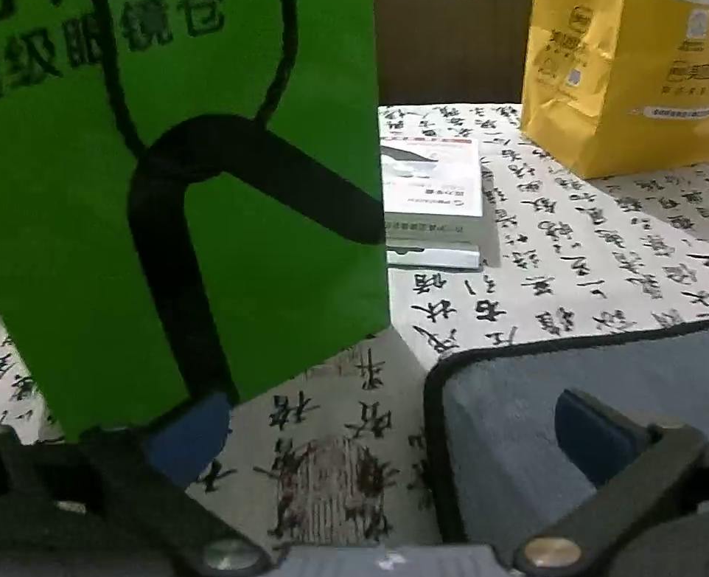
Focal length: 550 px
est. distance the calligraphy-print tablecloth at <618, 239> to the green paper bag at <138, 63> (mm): 313
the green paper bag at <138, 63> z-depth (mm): 154
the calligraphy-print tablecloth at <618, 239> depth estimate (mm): 342
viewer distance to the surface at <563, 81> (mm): 406
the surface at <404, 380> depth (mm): 258
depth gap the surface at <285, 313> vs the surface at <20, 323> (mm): 70
